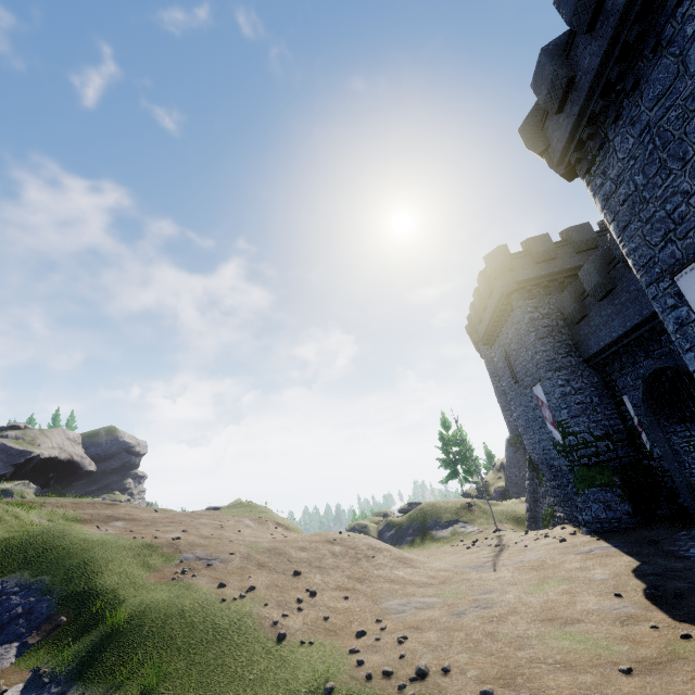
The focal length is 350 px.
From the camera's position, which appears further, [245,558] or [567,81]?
[245,558]

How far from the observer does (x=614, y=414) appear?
766 inches

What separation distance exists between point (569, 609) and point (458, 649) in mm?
3556

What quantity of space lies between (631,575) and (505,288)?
16436 millimetres

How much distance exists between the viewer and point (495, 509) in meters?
29.7

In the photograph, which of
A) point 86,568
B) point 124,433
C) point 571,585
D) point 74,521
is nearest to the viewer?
point 571,585

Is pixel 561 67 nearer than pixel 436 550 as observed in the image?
Yes

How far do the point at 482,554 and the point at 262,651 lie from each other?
13.7m

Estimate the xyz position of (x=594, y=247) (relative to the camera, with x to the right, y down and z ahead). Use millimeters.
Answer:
(15729, -6396, 22125)

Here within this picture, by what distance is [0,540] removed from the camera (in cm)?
1728

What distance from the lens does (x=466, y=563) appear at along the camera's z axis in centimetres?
1658

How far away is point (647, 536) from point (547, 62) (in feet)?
62.0

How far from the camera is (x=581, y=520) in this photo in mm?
18031

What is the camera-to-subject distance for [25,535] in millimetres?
17688

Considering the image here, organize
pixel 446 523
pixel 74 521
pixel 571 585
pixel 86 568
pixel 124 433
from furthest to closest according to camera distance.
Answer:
pixel 124 433, pixel 446 523, pixel 74 521, pixel 86 568, pixel 571 585

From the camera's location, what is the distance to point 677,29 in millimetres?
8477

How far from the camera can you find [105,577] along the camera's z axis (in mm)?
14047

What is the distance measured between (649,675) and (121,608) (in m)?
14.0

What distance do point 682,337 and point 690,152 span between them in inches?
202

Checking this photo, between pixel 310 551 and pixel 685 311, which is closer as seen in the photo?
pixel 685 311

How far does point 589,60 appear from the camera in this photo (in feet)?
35.7

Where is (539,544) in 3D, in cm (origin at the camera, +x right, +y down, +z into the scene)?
(974, 1001, 1766)

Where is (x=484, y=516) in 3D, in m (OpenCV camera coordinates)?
(11.08, 13.62, 28.03)
